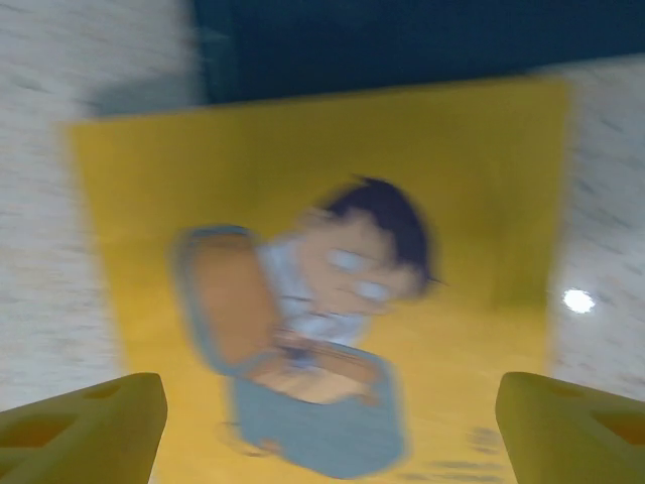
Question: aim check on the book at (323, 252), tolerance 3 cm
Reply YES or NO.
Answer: YES

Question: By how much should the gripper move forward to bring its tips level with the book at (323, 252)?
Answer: 3.9 cm in the pointing direction.

